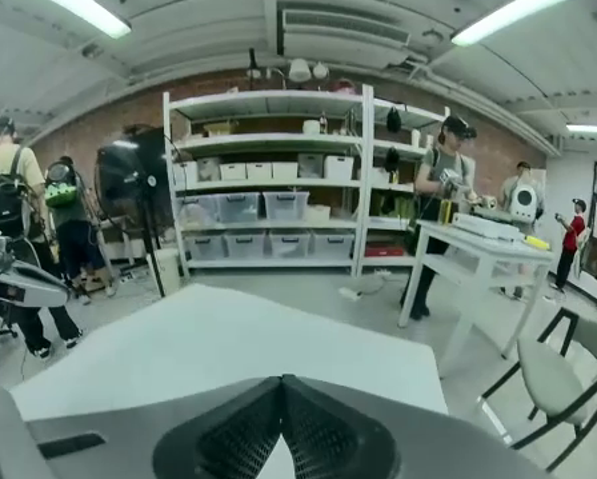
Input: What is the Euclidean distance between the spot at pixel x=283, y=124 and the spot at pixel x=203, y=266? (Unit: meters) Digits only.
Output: 1.93
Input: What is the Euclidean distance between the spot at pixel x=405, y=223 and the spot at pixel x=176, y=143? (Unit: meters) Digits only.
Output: 2.59
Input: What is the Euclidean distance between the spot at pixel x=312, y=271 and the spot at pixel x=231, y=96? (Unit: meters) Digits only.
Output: 2.00
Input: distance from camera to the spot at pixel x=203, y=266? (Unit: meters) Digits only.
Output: 2.07
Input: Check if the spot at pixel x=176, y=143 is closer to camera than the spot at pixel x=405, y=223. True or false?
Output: true
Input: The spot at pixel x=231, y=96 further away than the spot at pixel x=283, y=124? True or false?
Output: false
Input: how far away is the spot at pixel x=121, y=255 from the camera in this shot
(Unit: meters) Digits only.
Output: 2.41
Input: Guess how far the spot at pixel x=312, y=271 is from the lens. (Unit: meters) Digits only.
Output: 2.30
